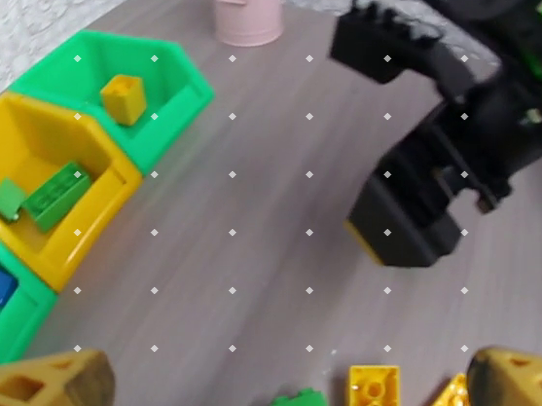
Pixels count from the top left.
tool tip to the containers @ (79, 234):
9 inches
